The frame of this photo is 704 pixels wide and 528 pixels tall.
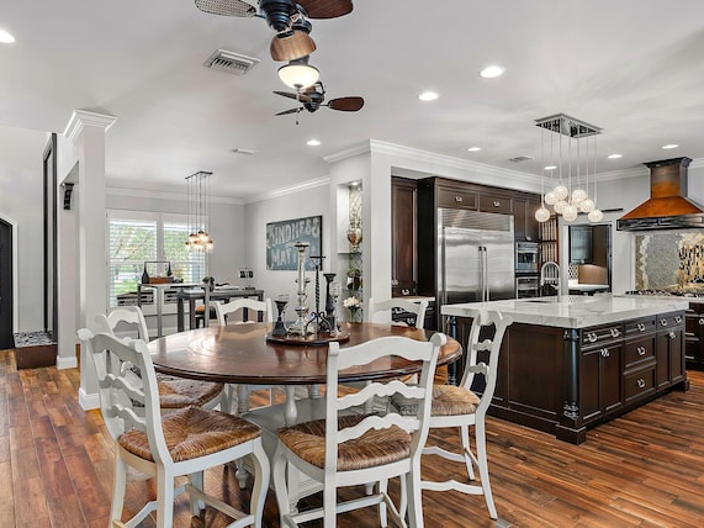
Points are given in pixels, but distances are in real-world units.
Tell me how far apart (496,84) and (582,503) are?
9.28 feet

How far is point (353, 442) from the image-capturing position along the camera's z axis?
1.91 m

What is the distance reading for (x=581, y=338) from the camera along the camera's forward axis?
11.1 ft

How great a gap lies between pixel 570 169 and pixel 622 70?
11.4ft

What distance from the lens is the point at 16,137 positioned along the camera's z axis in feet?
22.8

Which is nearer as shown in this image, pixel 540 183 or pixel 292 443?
pixel 292 443

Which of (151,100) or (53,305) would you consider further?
(53,305)

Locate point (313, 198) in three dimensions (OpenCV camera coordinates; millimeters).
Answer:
(-649, -1113, 7833)

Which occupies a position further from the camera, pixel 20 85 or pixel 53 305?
pixel 53 305

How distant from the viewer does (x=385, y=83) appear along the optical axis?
3.50 meters

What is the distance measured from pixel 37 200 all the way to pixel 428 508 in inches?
291

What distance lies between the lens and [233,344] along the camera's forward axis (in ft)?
8.17

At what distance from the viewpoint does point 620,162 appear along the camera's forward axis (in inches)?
246

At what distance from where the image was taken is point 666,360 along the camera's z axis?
441cm

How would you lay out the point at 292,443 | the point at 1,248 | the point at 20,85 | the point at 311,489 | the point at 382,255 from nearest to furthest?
1. the point at 292,443
2. the point at 311,489
3. the point at 20,85
4. the point at 382,255
5. the point at 1,248

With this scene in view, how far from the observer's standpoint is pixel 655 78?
345cm

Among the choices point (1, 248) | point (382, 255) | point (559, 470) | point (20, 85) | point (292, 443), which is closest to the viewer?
point (292, 443)

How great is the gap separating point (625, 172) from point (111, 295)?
27.8 feet

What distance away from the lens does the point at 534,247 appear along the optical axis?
7215 mm

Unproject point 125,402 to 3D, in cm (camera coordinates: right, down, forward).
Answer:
(-143, 87, 289)

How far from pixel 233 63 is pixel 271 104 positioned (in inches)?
34.7

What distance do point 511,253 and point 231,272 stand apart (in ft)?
18.1

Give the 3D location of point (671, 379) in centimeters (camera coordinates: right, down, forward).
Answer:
(302, 109, 449)
